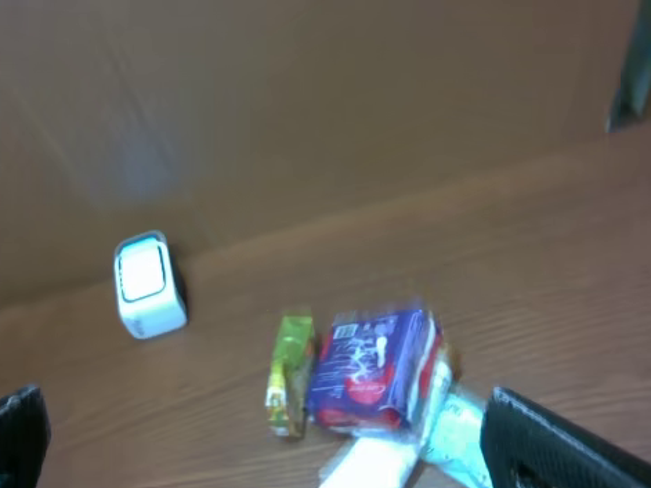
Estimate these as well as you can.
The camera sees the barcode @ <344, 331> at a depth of 51.3 cm.
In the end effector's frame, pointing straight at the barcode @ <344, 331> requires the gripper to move down.
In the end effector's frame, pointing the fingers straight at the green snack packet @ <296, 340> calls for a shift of 3.7 cm to the right and 24.8 cm down.
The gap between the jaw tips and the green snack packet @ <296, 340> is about 44.2 cm.
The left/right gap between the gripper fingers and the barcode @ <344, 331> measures 9.1 cm to the right.
